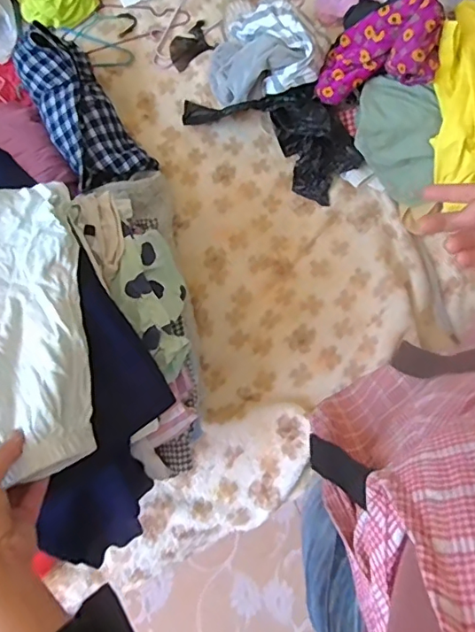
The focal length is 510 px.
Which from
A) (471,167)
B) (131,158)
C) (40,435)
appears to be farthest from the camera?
(131,158)

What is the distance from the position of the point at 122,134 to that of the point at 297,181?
28.7 centimetres

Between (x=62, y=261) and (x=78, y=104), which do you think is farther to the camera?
(x=78, y=104)

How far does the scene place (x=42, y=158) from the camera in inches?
29.86

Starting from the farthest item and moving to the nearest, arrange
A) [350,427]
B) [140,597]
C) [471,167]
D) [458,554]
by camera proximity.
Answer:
[140,597]
[471,167]
[350,427]
[458,554]

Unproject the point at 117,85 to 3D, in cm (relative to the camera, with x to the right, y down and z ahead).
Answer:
(-20.9, -39.8, 82.8)

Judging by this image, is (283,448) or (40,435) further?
(283,448)

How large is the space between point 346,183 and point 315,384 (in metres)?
0.31

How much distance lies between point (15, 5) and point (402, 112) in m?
0.69

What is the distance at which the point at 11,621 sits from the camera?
40.4 centimetres

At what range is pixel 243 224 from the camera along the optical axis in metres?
0.81

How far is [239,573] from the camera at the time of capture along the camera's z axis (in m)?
1.26

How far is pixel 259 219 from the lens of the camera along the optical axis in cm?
80.8

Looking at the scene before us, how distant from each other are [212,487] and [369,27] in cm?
70.8

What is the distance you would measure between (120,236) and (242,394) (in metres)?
0.31

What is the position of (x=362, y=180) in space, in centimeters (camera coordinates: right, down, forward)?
(19.9, -21.6, 78.3)

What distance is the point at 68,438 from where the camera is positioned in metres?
0.53

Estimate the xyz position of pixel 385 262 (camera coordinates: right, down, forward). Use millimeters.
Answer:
(226, -86, 784)

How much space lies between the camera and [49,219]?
1.737 feet

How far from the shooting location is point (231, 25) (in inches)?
31.52

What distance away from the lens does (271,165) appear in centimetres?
81.5

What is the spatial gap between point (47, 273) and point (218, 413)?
355 mm
